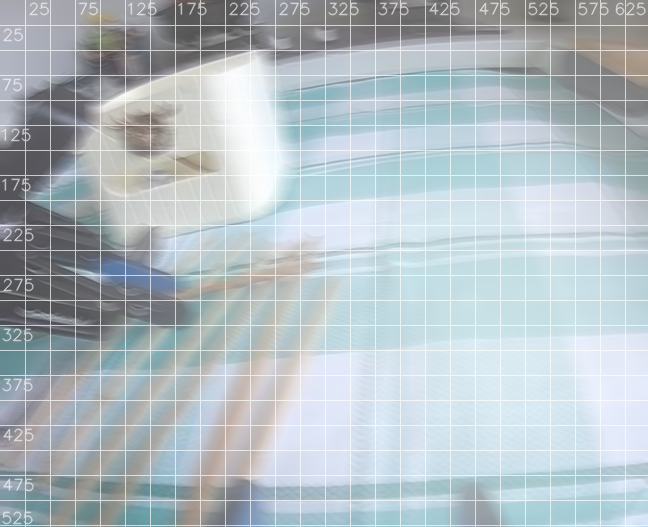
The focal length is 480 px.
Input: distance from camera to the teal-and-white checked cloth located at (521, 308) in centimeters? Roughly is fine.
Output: 24 centimeters
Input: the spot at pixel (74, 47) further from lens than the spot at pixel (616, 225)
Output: yes
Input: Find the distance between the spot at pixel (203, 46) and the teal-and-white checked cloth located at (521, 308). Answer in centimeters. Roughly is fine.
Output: 101 centimeters
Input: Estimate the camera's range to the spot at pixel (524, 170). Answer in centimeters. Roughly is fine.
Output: 38 centimeters
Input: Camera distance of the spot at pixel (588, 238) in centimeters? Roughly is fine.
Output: 28 centimeters
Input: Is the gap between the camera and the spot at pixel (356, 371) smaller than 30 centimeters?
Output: yes
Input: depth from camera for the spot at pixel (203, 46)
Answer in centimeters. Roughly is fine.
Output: 101 centimeters
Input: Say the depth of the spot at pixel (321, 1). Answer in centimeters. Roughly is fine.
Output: 120 centimeters
